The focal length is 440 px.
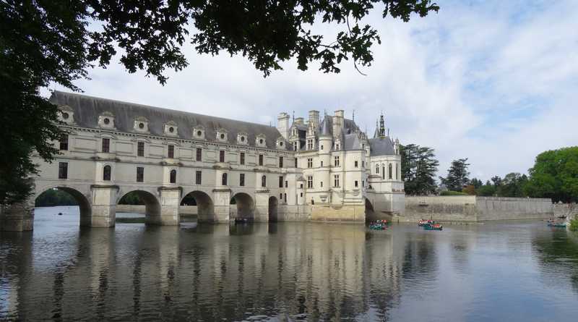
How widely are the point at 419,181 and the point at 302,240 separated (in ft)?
153

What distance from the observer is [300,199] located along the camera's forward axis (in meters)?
56.4

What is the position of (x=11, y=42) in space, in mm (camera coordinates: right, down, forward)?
(-6351, -2716, 10172)

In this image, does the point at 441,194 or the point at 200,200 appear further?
the point at 441,194

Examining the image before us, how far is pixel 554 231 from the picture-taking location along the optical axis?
146 feet

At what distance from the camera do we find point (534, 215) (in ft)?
240

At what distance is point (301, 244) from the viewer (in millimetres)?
30156

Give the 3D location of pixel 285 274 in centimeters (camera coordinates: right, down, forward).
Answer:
(-17, 473, 1850)

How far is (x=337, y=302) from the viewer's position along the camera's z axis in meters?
14.1

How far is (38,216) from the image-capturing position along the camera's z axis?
6844 cm

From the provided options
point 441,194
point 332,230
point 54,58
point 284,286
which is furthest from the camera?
point 441,194

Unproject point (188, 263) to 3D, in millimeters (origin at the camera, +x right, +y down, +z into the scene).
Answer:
(-4784, 4835, 21062)

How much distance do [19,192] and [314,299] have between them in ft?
68.8

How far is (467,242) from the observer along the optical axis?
32938 mm

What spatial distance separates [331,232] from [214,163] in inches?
637

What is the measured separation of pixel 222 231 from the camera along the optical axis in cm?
3919

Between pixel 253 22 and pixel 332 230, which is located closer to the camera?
pixel 253 22

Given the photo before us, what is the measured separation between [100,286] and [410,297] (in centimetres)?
1064

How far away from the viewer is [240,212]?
2158 inches

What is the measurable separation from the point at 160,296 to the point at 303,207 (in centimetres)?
4258

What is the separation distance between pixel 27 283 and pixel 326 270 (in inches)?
458

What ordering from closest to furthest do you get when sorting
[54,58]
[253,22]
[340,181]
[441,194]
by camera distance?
[253,22]
[54,58]
[340,181]
[441,194]

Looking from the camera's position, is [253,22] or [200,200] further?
[200,200]
